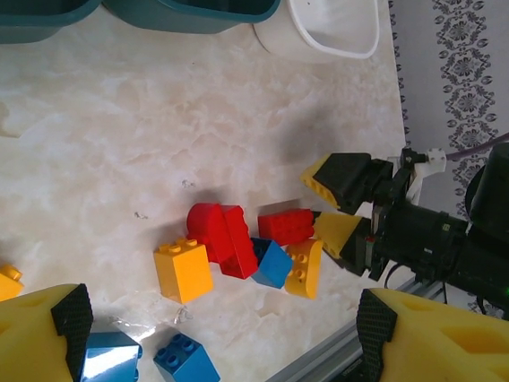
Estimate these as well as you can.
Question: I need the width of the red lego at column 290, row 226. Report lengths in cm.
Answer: 3.4 centimetres

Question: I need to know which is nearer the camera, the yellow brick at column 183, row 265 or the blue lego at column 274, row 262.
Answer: the yellow brick

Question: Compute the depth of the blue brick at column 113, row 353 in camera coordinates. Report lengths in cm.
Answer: 23.4 centimetres

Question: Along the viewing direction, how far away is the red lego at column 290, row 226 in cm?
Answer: 36.7 centimetres

